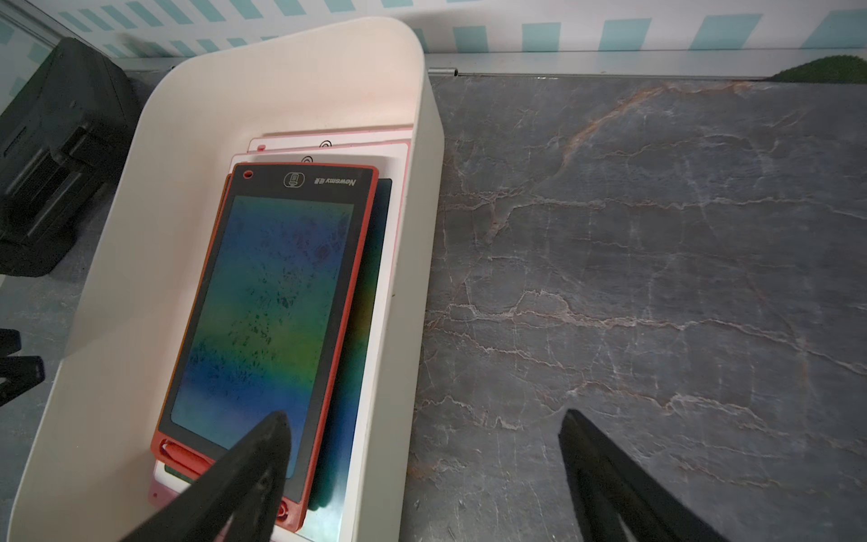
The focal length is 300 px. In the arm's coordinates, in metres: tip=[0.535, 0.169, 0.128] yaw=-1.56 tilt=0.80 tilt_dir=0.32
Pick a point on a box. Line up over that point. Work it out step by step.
Box: pixel (341, 76)
Spot straight below the gripper: (479, 399)
Error right in the picture ~ -0.085 m
Error up in the picture ~ 0.213 m
Picture right, in the arm's axes = (cos(yaw), sin(yaw)) = (cos(-1.56), sin(-1.56)) = (0.011, -1.000)
Picture up, in the arm's axes = (-sin(yaw), cos(yaw)) = (1.000, 0.011)
Move = error right * picture right + error up * picture up = -0.085 * (0.011, -1.000) + 0.213 * (1.000, 0.011) = (0.212, 0.087) m
New position = tip + move = (0.535, 0.169) + (0.212, 0.087) = (0.747, 0.256) m
Length of the move = sqrt(0.212**2 + 0.087**2) = 0.229 m
Already lined up (within 0.02 m)? 0.229 >= 0.02, so no
